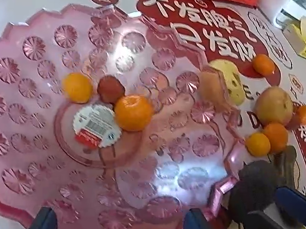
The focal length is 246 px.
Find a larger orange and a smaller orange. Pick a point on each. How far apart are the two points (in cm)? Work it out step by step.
Larger orange: pixel (134, 113), depth ≈ 24.4 cm
Smaller orange: pixel (78, 86), depth ≈ 26.7 cm
Gap across the image ≈ 7.1 cm
Depth gap = 26.7 − 24.4 = 2.3 cm
Total distance = √(gap across the image² + depth gap²) = √(7.1² + 2.3²) = 7.5 cm
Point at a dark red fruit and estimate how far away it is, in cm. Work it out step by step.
Location: (110, 88)
Opposite edges: (99, 99), (119, 80)
Span in the image = √((119 − 99)² + (99 − 80)²) = 28 px
Actual span ≈ 3.2 cm
Distance = focal length × actual span ÷ span in the image = 246 × 3.2 ÷ 28 = 28.1 cm
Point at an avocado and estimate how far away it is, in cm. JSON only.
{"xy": [256, 185], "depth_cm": 23.3}
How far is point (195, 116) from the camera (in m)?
0.263
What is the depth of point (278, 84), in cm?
41.2
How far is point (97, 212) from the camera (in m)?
0.193
